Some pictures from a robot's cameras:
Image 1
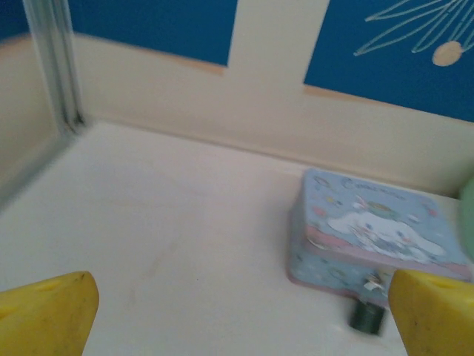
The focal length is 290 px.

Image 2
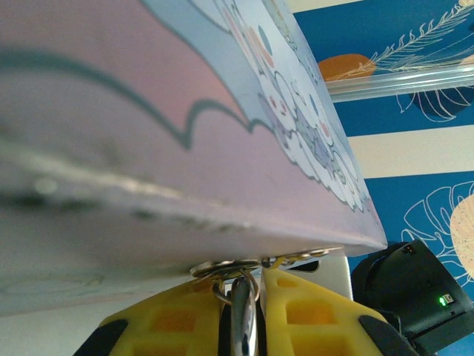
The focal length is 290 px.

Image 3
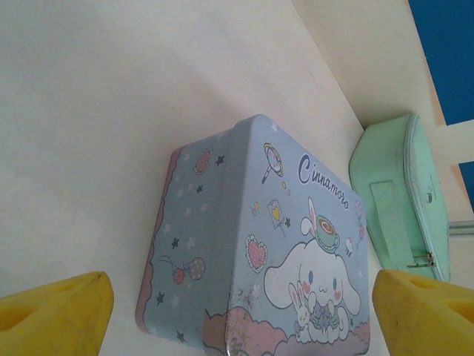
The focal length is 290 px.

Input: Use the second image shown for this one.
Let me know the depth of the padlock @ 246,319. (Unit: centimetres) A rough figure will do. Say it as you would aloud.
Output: six centimetres
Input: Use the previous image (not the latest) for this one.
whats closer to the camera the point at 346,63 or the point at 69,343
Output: the point at 69,343
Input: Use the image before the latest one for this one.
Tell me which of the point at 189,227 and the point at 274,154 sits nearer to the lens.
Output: the point at 189,227
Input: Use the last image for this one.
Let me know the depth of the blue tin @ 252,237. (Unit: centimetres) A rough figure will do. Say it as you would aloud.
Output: fourteen centimetres
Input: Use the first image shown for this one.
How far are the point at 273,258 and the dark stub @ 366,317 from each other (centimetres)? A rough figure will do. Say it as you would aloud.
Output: eleven centimetres
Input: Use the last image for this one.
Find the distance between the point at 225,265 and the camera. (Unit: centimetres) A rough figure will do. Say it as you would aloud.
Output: thirteen centimetres
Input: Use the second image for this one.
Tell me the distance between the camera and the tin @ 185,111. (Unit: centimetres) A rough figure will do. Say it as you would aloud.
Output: five centimetres
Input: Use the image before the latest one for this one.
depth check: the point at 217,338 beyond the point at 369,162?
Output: no
